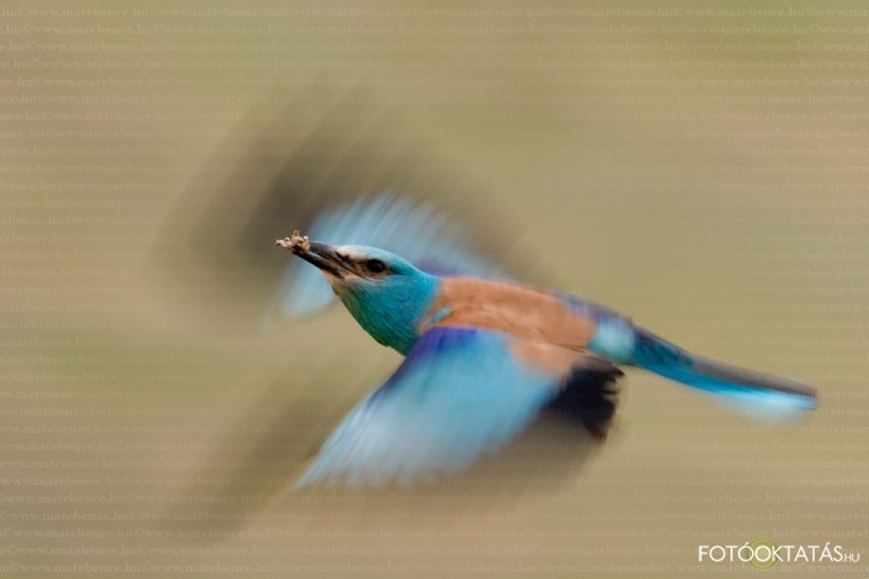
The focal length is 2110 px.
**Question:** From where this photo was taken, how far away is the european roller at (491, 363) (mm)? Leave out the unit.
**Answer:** 1149

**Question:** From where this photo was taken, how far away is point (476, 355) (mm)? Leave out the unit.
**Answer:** 1154

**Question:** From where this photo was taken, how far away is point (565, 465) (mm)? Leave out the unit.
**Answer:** 1090

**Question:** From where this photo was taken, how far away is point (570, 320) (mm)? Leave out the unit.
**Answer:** 1221

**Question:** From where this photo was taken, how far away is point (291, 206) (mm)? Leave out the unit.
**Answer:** 1326

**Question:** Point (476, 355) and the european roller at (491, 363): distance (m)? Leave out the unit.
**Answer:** 0.011

